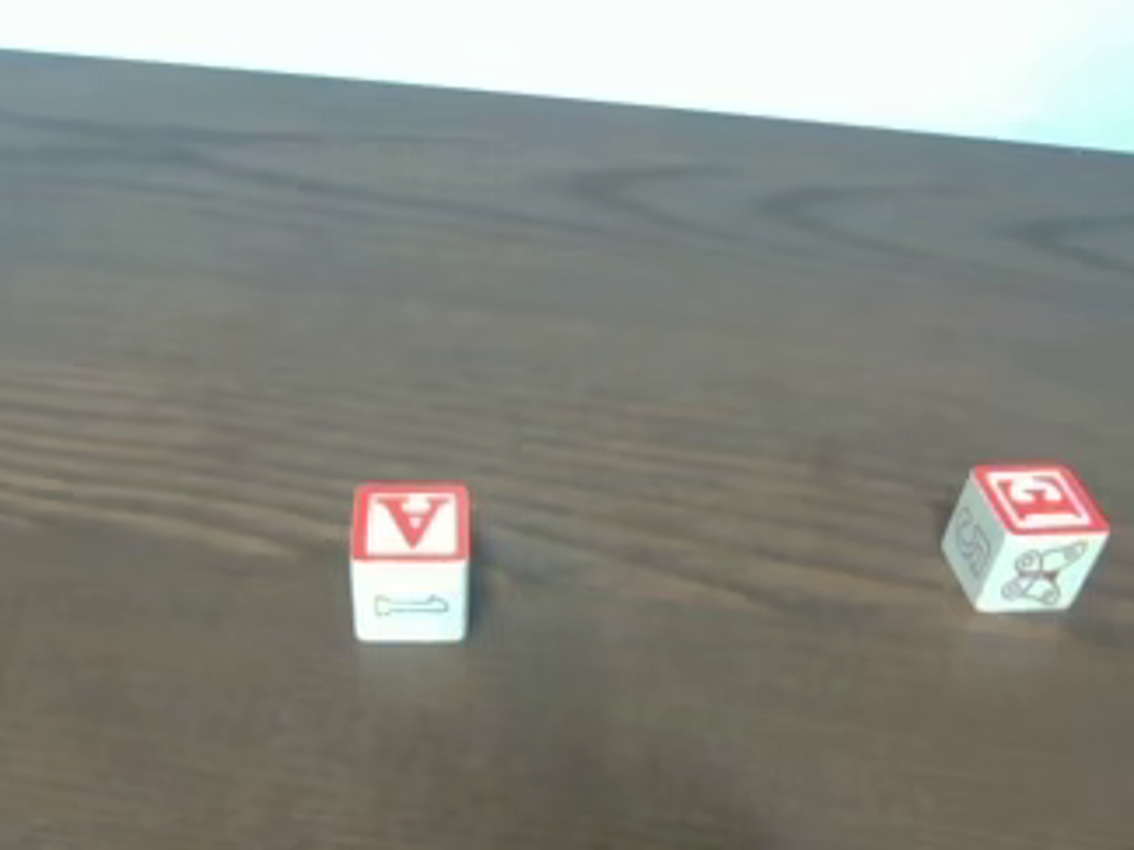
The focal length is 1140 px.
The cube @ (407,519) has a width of 2.9 centimeters.
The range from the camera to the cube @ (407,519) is 29.8 centimeters.
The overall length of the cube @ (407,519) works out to 4.2 centimeters.
